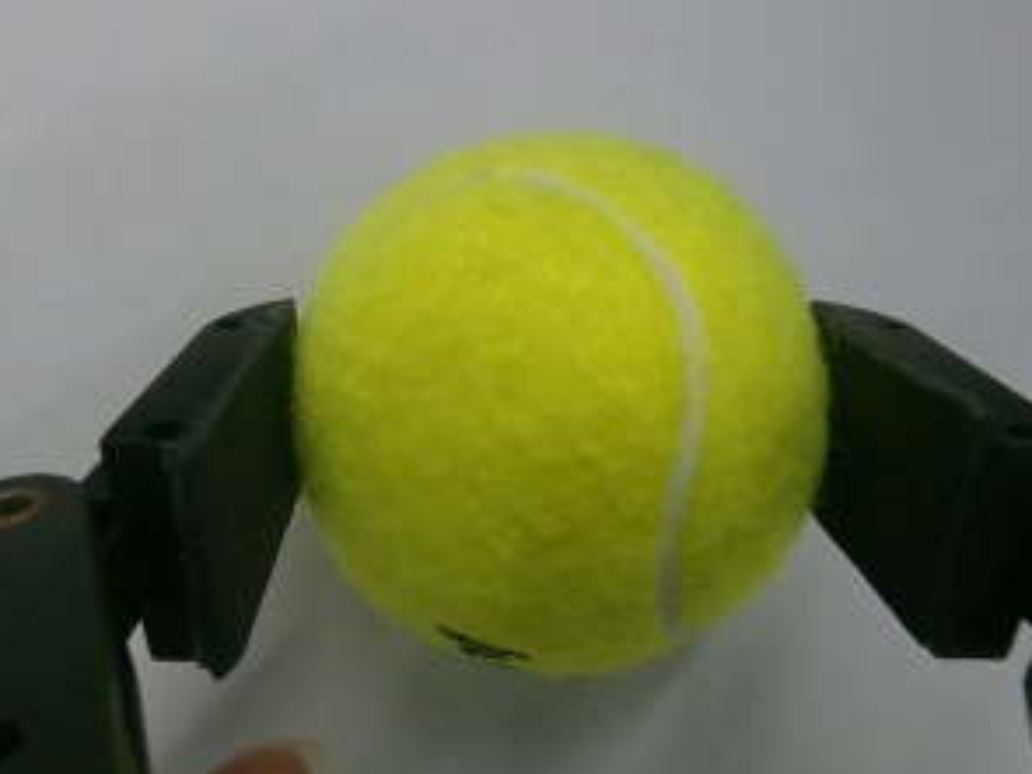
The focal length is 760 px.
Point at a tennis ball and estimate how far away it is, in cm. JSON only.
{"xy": [557, 369], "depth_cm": 7.5}
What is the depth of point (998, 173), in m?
0.174
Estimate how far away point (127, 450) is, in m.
0.072
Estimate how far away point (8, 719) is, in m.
0.051
